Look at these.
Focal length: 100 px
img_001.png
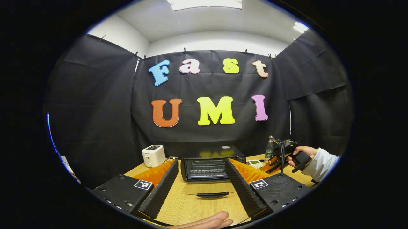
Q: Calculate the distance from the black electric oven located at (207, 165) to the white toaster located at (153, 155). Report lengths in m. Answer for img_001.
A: 0.38
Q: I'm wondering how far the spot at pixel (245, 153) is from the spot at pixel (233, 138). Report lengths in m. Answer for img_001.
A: 0.23
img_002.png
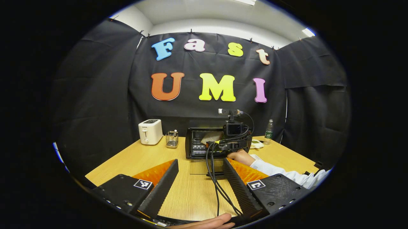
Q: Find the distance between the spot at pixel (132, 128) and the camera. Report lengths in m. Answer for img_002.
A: 0.85
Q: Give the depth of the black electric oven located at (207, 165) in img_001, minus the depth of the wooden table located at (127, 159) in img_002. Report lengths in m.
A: 0.23
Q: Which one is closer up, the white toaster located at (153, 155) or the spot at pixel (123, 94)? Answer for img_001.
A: white toaster located at (153, 155)
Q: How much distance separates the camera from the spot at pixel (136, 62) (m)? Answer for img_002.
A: 0.74
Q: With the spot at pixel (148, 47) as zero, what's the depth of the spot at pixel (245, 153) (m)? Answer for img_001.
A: -0.25
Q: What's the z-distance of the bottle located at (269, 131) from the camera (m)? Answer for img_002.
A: 0.63
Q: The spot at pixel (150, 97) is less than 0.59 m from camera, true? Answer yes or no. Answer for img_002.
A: no
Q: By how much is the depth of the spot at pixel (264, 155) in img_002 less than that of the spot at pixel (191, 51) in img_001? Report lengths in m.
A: 0.48
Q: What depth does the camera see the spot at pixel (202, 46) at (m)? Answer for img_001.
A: 1.02
